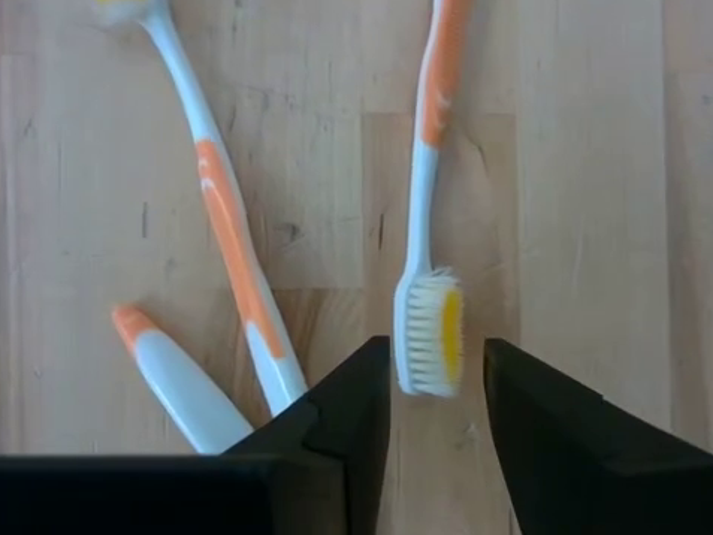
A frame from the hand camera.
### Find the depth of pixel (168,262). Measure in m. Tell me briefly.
0.135 meters or so.

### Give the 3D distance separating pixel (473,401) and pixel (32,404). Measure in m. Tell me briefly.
Around 0.119 meters.

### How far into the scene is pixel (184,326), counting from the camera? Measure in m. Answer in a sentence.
Its depth is about 0.135 meters.

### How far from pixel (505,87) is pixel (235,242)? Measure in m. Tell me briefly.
Close to 0.086 meters.

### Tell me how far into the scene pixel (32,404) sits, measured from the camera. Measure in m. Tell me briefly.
Estimated at 0.136 meters.

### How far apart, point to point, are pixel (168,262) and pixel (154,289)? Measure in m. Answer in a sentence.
My estimate is 0.008 meters.

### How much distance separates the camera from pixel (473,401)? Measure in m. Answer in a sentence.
It's roughly 0.132 meters from the lens.

